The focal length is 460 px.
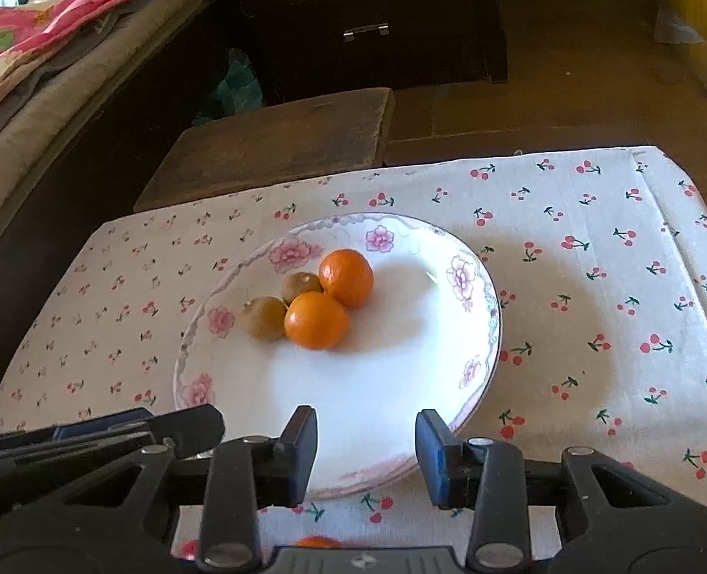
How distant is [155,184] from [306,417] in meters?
0.447

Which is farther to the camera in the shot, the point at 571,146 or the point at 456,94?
the point at 456,94

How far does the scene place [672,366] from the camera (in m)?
0.199

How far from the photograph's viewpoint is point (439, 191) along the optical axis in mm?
338

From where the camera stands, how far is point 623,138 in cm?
70.4

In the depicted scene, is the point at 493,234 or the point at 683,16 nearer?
the point at 493,234

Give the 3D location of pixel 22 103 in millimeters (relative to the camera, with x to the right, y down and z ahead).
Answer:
(-407, -232, 427)

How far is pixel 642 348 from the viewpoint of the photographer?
213 mm

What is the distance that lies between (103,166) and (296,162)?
0.313 meters

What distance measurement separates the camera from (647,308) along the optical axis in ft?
0.742

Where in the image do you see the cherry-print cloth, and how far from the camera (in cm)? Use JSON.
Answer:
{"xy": [637, 284], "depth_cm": 23.8}

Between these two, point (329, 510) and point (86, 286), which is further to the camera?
point (86, 286)

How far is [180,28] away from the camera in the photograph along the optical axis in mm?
713

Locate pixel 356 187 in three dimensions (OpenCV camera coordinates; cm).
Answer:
(0.2, -8.0, 36.5)

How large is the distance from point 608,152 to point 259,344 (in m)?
0.297

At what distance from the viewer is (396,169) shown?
370 millimetres

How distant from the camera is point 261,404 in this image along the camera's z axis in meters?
0.257

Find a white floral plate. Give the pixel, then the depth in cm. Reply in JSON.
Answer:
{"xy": [390, 377], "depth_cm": 24.6}

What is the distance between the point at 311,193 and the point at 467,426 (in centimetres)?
23.5
